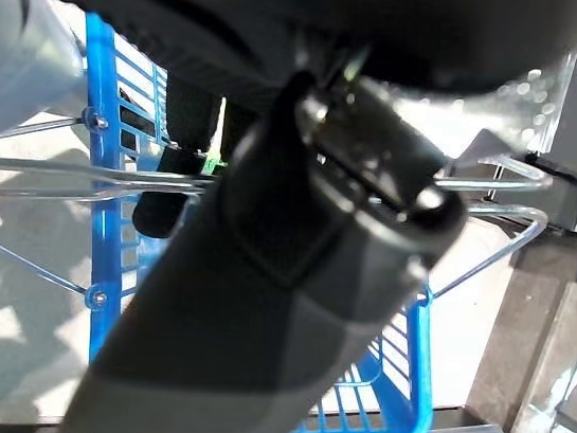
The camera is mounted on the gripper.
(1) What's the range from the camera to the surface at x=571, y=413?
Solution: 77.2 centimetres
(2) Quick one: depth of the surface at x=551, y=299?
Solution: 75.7 centimetres
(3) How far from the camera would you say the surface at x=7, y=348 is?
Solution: 47.9 centimetres
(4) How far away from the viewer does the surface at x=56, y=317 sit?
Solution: 49.4 centimetres
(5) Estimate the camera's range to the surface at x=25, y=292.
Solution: 47.9 centimetres
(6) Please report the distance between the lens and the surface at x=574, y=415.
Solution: 76.5 centimetres
